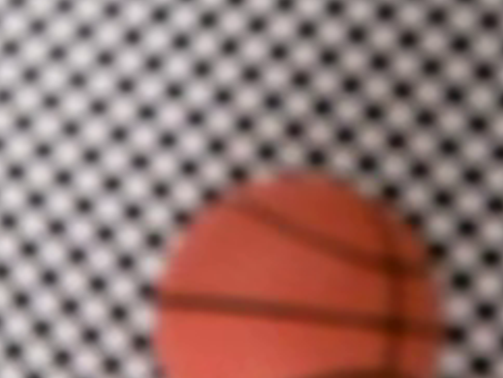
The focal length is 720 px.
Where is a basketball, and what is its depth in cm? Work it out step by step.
Location: (300, 335)
Edge pixels: (162, 278), (434, 363)
Size in the image = √((434 − 162)² + (363 − 278)²) = 285 px
Real size ≈ 5.2 cm
Distance from the camera = focal length × real size / size in the image = 720 × 5.2 / 285 = 13.1 cm
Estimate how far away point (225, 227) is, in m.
0.13
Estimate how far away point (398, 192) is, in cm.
18.3
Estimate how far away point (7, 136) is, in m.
0.19
